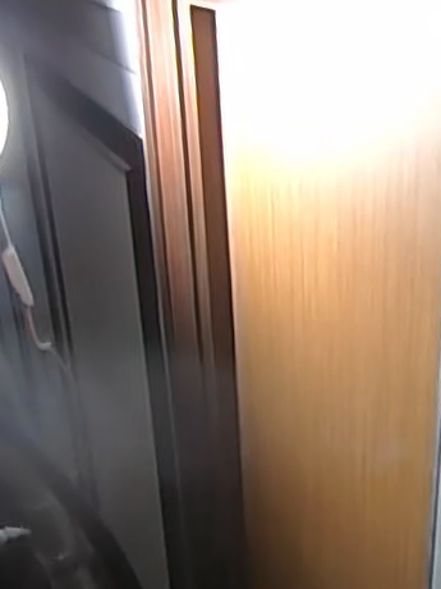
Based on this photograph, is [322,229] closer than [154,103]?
Yes

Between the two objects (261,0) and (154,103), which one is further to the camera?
(154,103)

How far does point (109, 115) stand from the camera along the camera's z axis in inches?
81.62

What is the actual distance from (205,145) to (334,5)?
346mm

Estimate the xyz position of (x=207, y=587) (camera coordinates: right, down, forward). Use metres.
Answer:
(-0.026, 0.590, 1.670)

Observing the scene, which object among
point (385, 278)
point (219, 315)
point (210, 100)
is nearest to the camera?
point (385, 278)

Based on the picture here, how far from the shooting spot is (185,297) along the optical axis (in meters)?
1.493

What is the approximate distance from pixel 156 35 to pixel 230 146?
0.666 feet

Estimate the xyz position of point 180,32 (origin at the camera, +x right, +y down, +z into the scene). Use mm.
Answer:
(-54, -354, 1061)

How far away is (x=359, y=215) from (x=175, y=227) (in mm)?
537

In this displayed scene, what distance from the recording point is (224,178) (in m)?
1.123

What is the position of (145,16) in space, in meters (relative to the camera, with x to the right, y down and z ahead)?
(-0.108, -0.397, 1.118)

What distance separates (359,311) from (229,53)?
0.366 m

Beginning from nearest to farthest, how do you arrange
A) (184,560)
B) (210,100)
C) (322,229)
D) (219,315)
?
(322,229) < (210,100) < (219,315) < (184,560)

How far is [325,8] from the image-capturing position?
854 mm

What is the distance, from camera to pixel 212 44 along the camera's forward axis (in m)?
1.013

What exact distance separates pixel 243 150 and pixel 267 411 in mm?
532

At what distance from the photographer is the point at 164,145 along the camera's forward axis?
1.235 metres

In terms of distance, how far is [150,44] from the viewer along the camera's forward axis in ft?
3.752

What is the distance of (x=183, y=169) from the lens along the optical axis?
4.030ft

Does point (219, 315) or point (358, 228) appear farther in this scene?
point (219, 315)

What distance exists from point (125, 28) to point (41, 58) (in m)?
0.870

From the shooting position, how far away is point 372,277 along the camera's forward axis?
875mm
